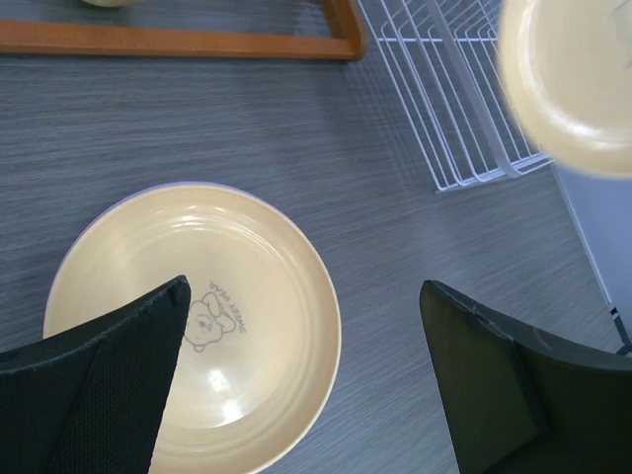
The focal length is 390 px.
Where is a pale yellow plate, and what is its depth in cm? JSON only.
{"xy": [258, 362], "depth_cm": 28.8}
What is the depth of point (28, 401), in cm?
6.3
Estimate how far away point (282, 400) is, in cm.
28.4
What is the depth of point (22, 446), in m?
0.064
